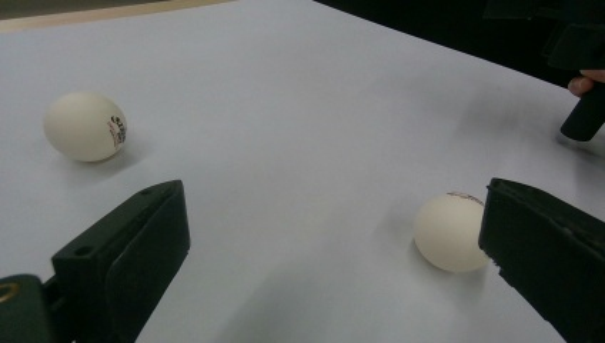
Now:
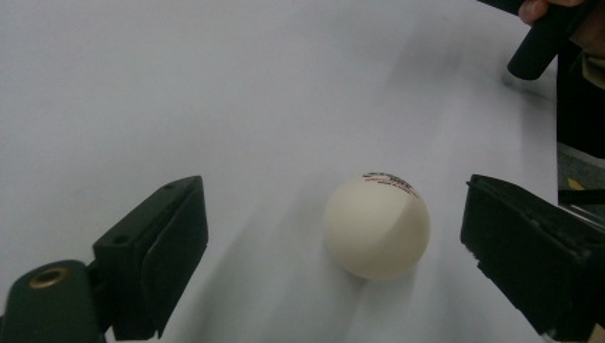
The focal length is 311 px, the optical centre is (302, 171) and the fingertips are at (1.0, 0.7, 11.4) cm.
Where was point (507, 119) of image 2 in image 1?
[561, 170]
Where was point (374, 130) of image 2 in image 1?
[445, 169]
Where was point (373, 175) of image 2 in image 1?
[454, 192]
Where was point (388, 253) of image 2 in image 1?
[471, 248]
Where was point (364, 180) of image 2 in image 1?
[449, 195]
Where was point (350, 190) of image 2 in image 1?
[437, 202]
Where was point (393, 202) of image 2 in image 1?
[472, 211]
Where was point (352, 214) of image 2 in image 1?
[441, 218]
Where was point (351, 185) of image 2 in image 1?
[438, 198]
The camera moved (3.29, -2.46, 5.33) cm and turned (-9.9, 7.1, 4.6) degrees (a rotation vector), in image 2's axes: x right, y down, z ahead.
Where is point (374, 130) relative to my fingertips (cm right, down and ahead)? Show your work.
Match in image 1: (445, 169)
Lens distortion: small
With the camera's turn undone = (445, 169) rotated by (9.9, -7.1, -4.6) degrees = (400, 106)
Shift in x = 400 − 374 = 26 px
Pixels from centre = 400 − 302 = 98 px
Depth = (focal length × move right − pixels from centre × move ahead) ÷ shift = (311 × 3.29 − 98 × 5.33) ÷ 26 = (1023.19 − 522.34) ÷ 26 = 500.85 ÷ 26 = 19.3 cm
Right of the camera = (x − centre x) × depth ÷ focal length = (374 − 302) × 19.3 ÷ 311 = 4.5 cm
Down from the camera = (y − centre y) × depth ÷ focal length = (130 − 171) × 19.3 ÷ 311 = -2.5 cm
From the fingertips = (right, down, depth) − fingertips = (4.5, -2.5, 19.3) − (1.0, 0.7, 11.4) = (3.5, -3.2, 7.9) cm
Between the fingers? no
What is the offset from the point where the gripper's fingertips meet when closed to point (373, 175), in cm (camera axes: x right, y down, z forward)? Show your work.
Match in image 1: (454, 192)
Lens distortion: small
With the camera's turn undone = (454, 192) rotated by (9.9, -7.1, -4.6) degrees = (409, 128)
Shift in y = 128 − 175 = -47 px
Pixels from centre = 128 − 171 = -43 px
Depth = (focal length × move down − pixels from centre × move ahead) ÷ shift = (311 × (-2.46) − (-43) × 5.33) ÷ (-47) = (-765.06 − (-229.19)) ÷ (-47) = -535.87 ÷ (-47) = 11.4 cm
Right of the camera = (x − centre x) × depth ÷ focal length = (373 − 302) × 11.4 ÷ 311 = 2.6 cm
Down from the camera = (y − centre y) × depth ÷ focal length = (175 − 171) × 11.4 ÷ 311 = 0.1 cm
From the fingertips = (right, down, depth) − fingertips = (2.6, 0.1, 11.4) − (1.0, 0.7, 11.4) = (1.6, -0.6, 0.0) cm
Between the fingers? yes
